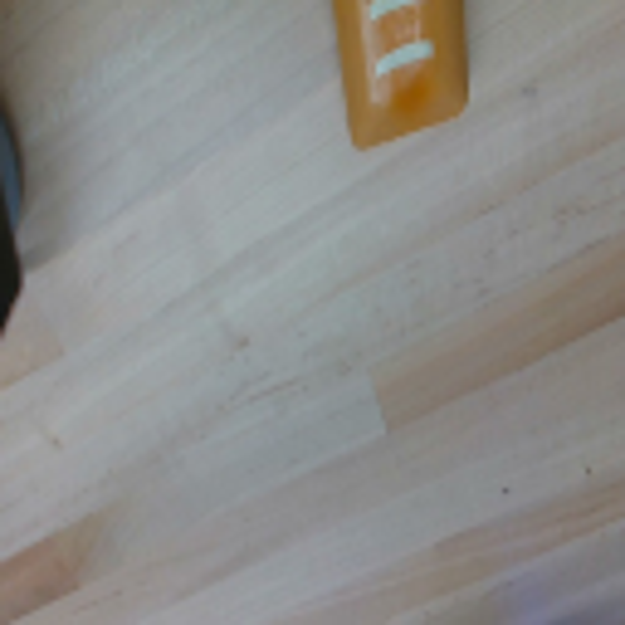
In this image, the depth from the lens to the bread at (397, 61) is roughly 8.9 inches.
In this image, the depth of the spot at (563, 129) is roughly 9.8 inches.
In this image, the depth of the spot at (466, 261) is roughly 10.9 inches.
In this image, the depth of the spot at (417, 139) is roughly 10.0 inches.
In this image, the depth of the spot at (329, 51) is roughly 9.5 inches.
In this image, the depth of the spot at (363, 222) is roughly 10.6 inches.
